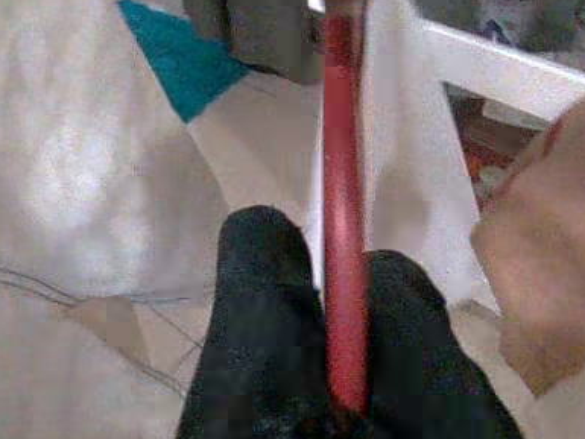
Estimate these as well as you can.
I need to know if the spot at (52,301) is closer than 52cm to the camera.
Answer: yes
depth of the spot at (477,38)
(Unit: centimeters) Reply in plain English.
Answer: I'd estimate 67.2cm.
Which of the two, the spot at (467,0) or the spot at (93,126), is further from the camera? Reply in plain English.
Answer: The spot at (467,0) is farther.
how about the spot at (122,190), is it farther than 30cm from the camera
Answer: yes
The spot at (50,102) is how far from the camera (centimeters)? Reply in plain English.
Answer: The camera is 34.5cm from the spot at (50,102).
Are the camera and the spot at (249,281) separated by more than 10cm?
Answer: no
